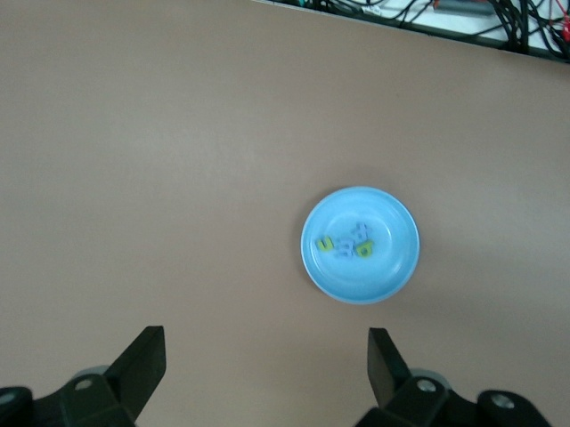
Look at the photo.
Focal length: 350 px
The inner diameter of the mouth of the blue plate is 0.19 m.
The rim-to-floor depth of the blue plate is 0.02 m.
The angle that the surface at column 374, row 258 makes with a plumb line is 90 degrees.
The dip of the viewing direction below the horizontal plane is 85 degrees.
